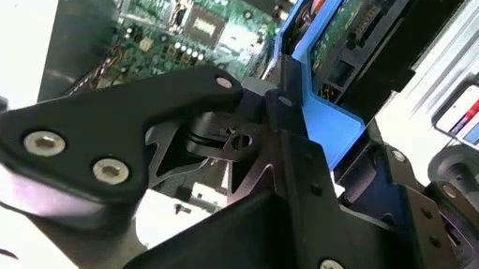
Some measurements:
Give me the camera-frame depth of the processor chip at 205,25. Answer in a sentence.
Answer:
That's 16.9 inches.
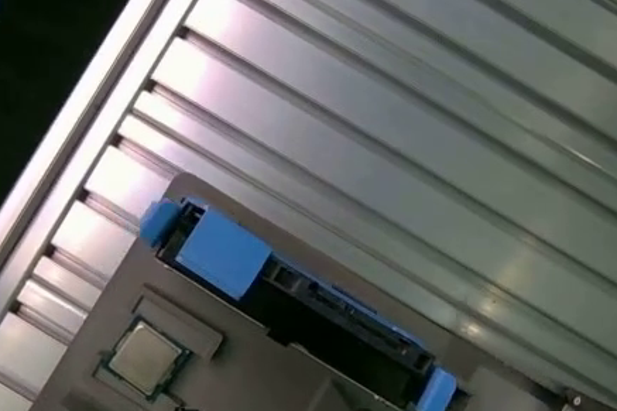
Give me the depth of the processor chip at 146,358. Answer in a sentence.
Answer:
That's 12.7 inches.
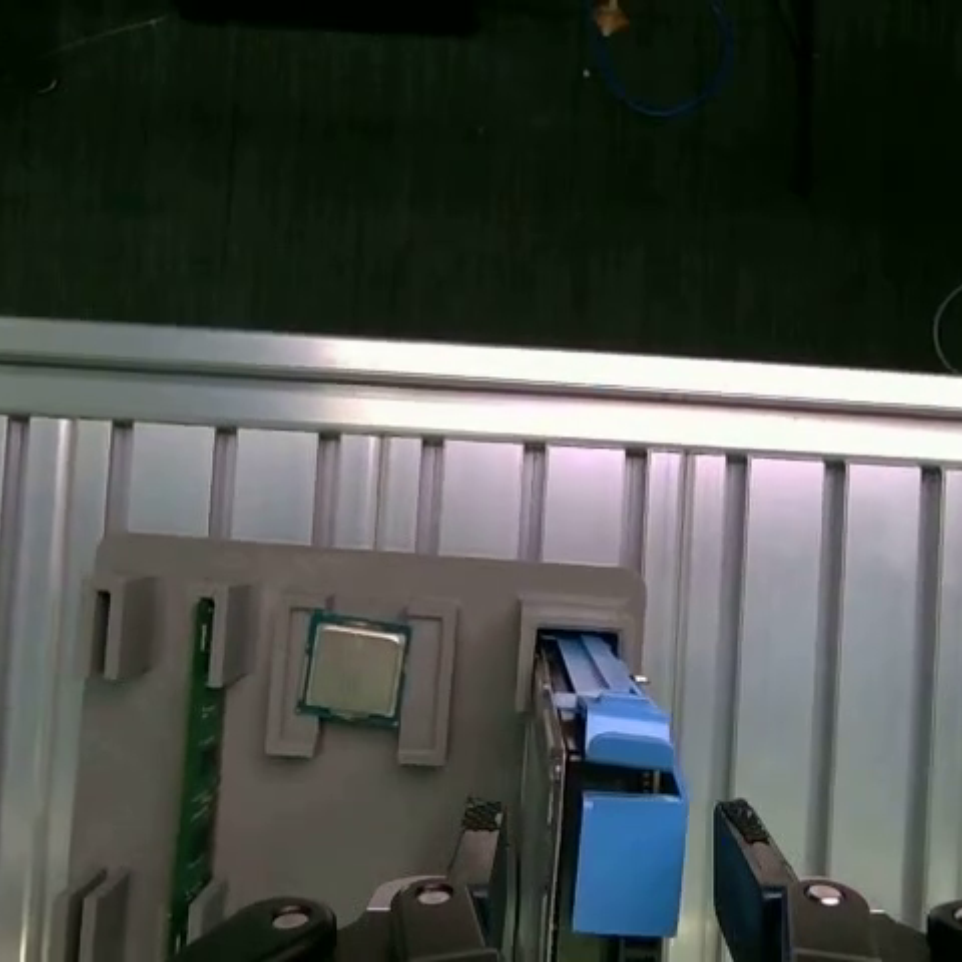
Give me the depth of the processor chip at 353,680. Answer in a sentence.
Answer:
That's 11.2 inches.
